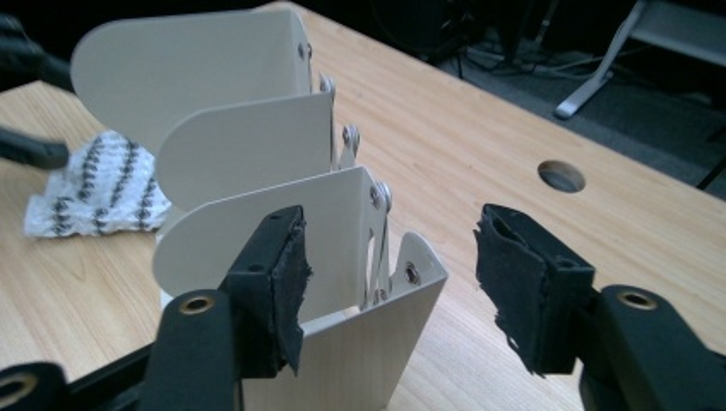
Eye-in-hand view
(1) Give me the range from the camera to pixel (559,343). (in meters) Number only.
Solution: 0.072
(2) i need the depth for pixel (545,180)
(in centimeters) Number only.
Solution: 39.3
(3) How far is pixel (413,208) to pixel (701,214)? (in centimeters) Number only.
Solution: 28.9
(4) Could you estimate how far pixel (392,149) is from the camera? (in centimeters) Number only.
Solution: 40.6
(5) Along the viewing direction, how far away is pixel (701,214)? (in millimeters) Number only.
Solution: 368
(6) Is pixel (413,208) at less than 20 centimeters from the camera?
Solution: No.
